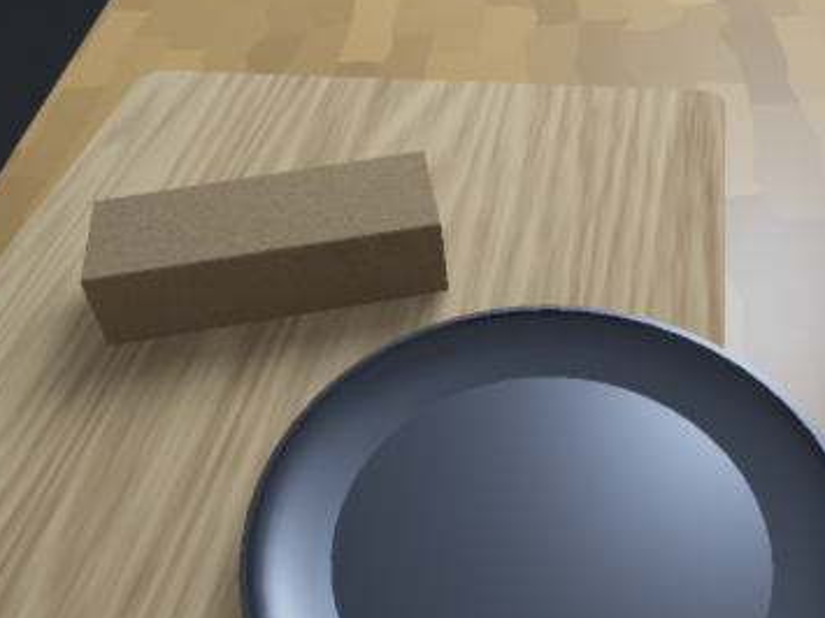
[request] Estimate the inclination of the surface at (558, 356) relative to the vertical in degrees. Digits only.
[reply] 73
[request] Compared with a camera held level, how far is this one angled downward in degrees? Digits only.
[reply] 44
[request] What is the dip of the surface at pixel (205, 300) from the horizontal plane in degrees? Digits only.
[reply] 90
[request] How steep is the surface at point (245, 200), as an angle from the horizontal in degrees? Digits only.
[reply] 0
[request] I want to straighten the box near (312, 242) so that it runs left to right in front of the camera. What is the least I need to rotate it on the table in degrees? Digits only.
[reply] 7
